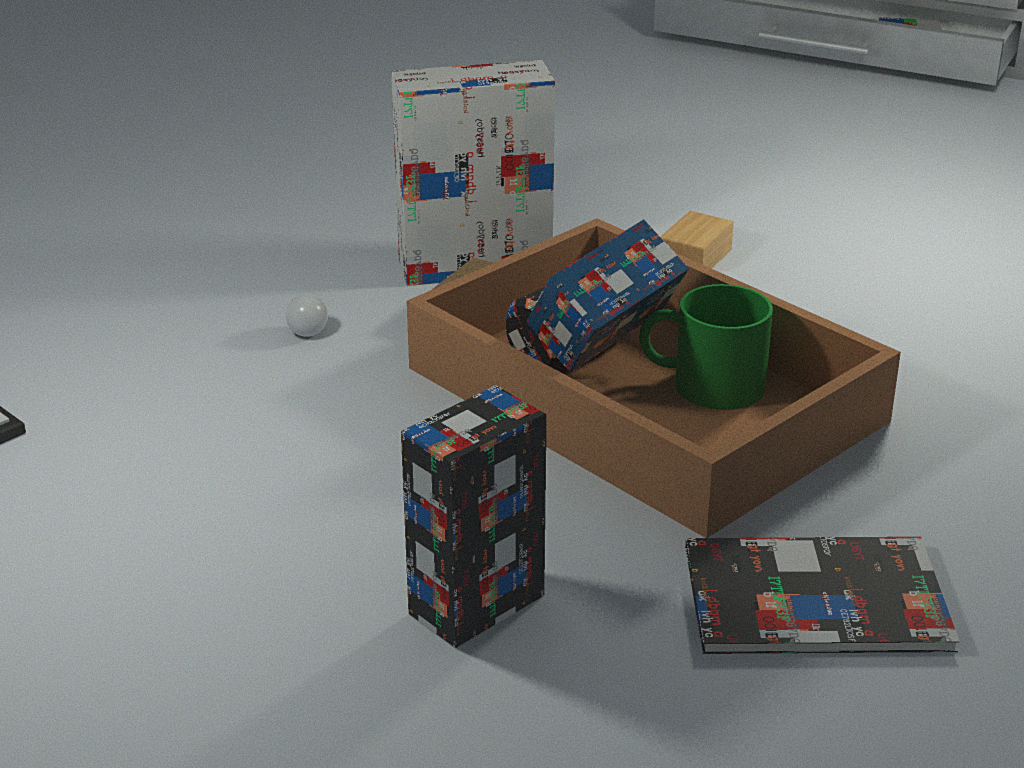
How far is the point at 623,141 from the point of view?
2.091m

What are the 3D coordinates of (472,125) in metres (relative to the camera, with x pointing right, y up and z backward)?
(-0.040, 0.262, -1.683)

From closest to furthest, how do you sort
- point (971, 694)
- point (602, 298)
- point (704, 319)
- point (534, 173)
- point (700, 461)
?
point (971, 694) < point (700, 461) < point (602, 298) < point (704, 319) < point (534, 173)

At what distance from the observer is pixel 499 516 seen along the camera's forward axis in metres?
1.238

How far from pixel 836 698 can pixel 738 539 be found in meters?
0.187

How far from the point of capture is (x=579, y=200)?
6.377 ft

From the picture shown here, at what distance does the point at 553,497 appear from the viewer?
1.434m

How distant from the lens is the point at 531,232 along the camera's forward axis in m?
1.759

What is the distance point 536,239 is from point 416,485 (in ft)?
1.957

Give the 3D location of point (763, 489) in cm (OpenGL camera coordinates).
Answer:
(21.5, -9.0, -141.9)

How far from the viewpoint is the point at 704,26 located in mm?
2348

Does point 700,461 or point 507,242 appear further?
point 507,242

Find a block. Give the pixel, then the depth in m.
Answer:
[700, 237], 1.780 m

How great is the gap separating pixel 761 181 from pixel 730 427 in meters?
0.553

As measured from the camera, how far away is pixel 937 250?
1834 mm

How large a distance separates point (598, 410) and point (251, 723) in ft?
1.356

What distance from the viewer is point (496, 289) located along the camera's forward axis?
164.5 centimetres

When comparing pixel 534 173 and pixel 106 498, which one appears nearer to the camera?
pixel 106 498
